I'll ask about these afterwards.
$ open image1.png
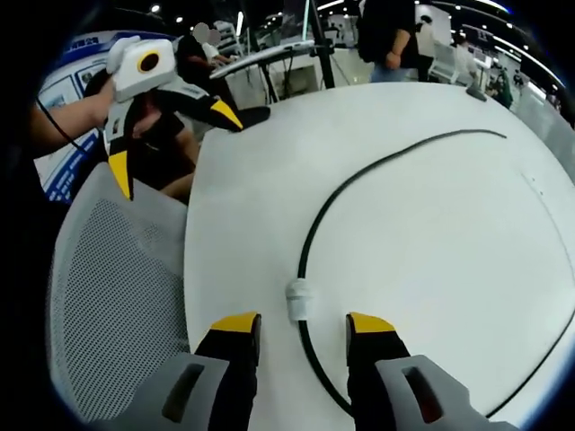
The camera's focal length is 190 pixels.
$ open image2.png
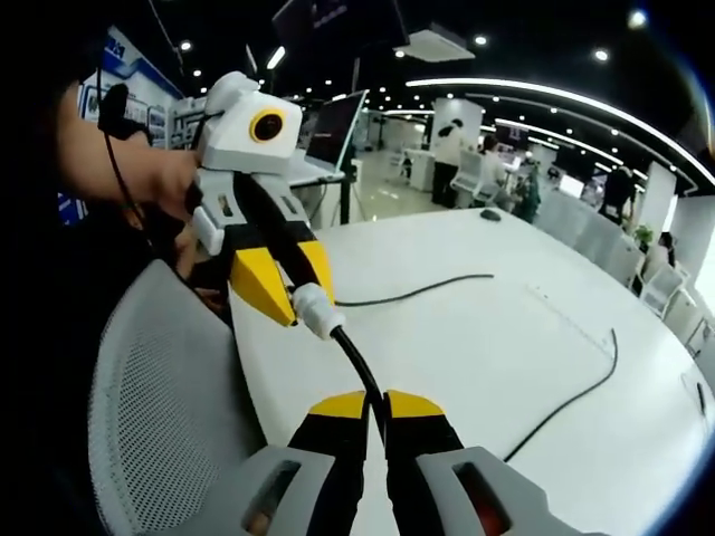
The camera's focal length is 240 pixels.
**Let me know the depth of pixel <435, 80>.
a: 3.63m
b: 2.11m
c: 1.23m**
a

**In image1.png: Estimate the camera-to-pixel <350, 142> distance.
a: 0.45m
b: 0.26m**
b

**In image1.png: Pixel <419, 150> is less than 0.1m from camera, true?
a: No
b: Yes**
a

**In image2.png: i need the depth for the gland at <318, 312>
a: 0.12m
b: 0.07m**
a

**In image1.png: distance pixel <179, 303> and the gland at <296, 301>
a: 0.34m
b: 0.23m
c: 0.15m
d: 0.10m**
c

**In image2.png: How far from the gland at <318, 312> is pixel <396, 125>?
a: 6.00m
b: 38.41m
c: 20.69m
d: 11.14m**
a

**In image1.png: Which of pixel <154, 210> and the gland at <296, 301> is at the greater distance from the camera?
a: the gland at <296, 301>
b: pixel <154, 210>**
b

